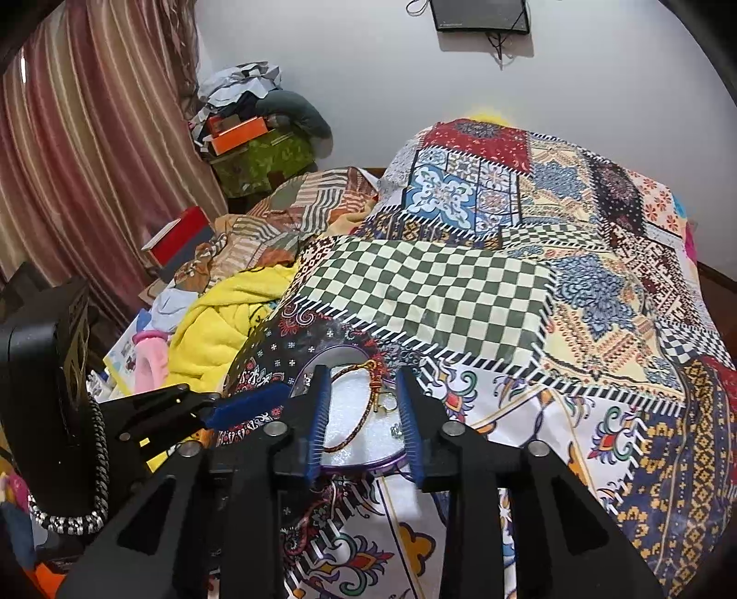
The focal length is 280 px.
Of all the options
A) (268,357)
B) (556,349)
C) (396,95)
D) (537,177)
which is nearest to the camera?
(556,349)

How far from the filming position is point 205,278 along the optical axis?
2.203ft

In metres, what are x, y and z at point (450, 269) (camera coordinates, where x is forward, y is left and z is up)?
(0.266, -0.088, 0.034)

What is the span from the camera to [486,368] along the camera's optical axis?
201mm

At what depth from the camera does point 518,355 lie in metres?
0.187

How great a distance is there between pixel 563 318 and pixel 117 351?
1.015 meters

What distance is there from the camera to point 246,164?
124.0 centimetres

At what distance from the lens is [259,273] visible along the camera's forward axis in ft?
1.439

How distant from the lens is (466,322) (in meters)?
0.224

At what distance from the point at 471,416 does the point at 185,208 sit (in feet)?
5.709

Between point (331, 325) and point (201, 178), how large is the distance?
62.80 inches

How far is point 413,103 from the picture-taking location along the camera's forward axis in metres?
1.095

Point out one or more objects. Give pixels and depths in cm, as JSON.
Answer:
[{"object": "red box", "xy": [177, 242], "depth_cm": 89.1}]

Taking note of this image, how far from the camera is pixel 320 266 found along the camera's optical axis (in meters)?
0.317

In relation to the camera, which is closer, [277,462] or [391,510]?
[277,462]

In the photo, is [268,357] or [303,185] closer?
[268,357]

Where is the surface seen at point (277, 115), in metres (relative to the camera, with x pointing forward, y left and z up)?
(1.168, 0.414, 0.955)

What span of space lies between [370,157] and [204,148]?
3.071 feet
